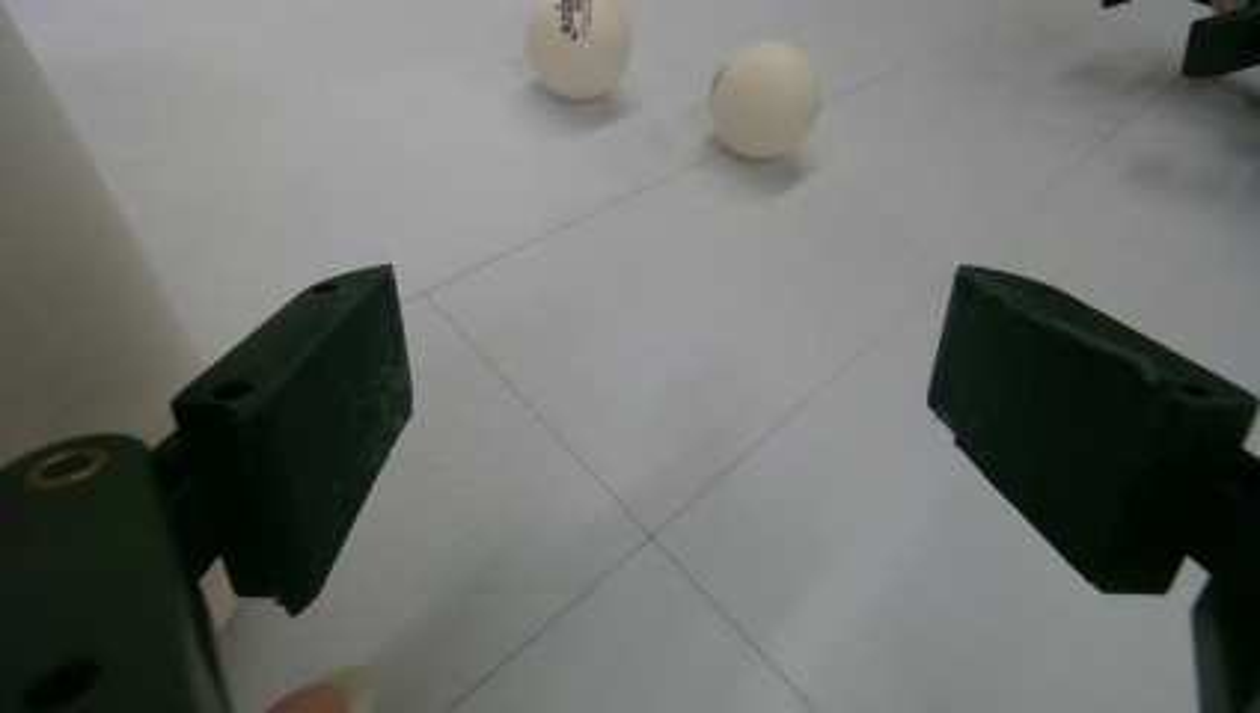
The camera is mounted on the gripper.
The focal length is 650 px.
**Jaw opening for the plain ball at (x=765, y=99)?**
Around 3.8 centimetres, I'd say.

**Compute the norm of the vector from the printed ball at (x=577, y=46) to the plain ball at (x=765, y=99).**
Roughly 6.8 centimetres in a straight line.

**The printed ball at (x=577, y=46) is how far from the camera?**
Around 22.5 centimetres.

